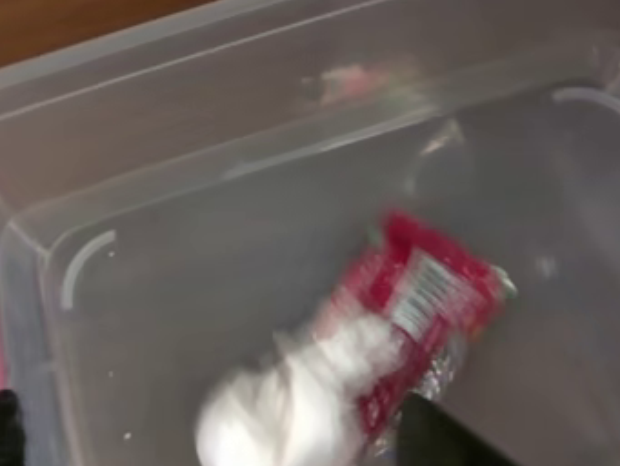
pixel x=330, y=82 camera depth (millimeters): 244
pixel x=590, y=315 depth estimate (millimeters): 262
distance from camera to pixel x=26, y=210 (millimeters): 237
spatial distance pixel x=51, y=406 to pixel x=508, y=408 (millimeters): 178
